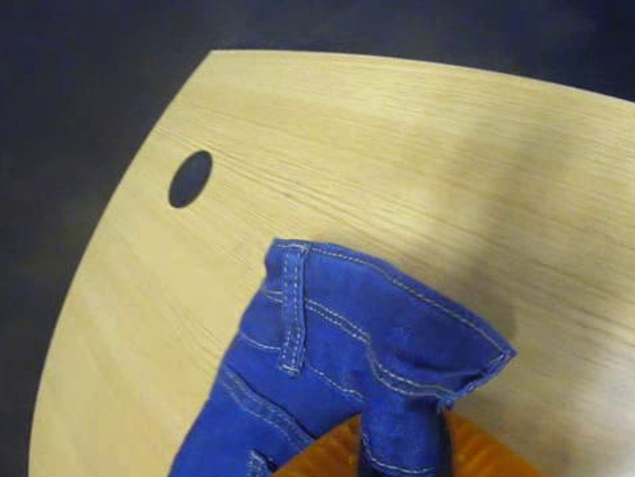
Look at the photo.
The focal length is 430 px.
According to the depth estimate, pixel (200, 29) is 431 mm from the camera.
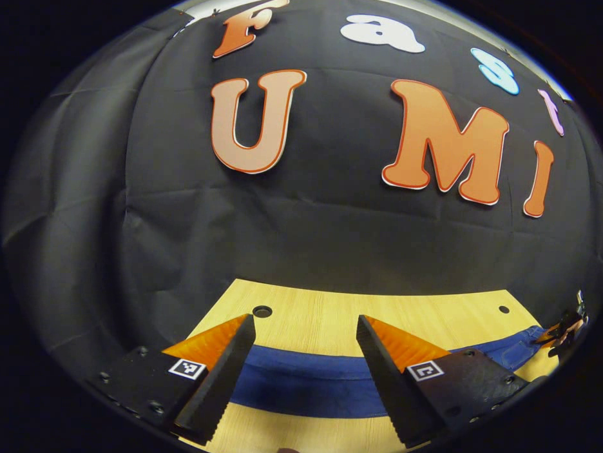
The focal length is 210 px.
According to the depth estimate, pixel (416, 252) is 479 mm from the camera.
